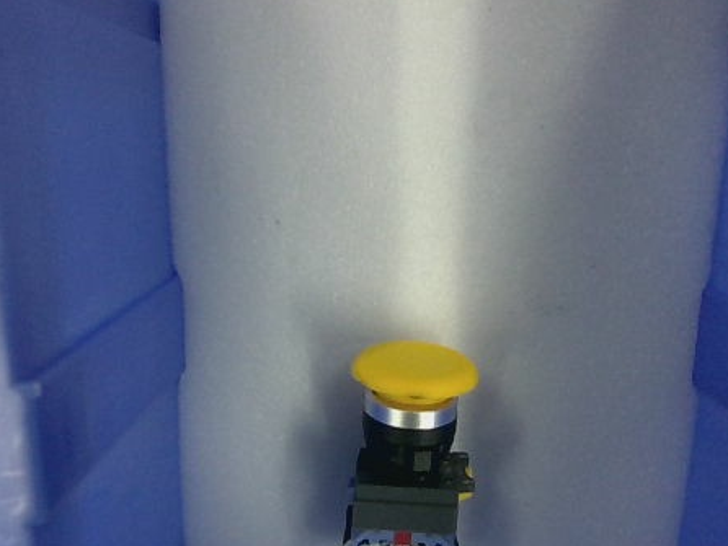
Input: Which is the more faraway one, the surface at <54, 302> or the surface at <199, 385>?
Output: surface at <199, 385>
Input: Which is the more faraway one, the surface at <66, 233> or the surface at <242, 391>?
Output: surface at <242, 391>
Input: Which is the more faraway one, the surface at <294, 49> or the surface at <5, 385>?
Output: surface at <294, 49>
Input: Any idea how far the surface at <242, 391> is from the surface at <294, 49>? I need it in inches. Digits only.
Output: 4.4
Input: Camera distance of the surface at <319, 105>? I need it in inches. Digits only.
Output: 9.4
